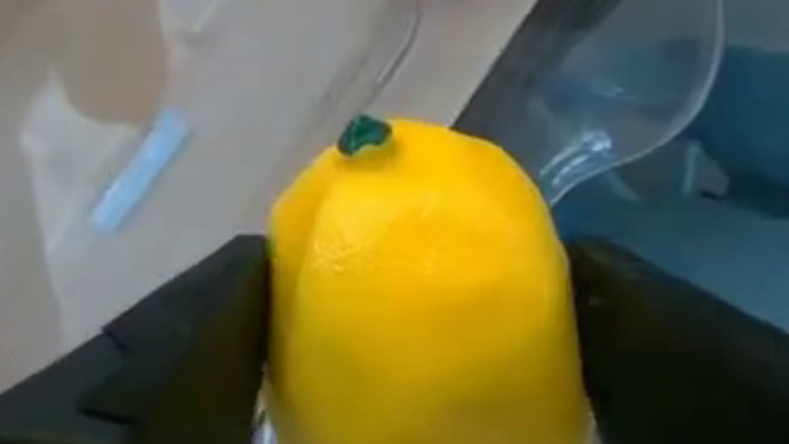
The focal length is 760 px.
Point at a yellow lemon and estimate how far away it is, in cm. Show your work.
Position in the image: (421, 337)
Opposite edges: (268, 338), (578, 338)
Size in the image = 578 - 268 = 310 px
Actual size ≈ 3.8 cm
Depth = focal length × actual size / size in the image = 760 × 3.8 / 310 = 9.3 cm
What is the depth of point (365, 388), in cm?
8.8
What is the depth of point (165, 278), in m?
0.25
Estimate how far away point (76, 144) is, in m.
0.23
